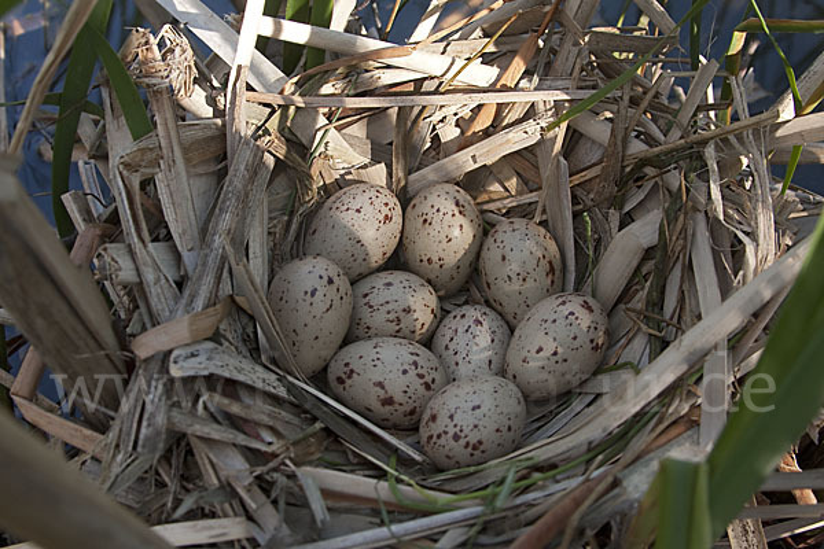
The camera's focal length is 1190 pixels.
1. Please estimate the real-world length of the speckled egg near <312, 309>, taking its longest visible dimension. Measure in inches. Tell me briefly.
About 1.7 in.
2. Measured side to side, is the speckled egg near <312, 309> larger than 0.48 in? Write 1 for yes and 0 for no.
1
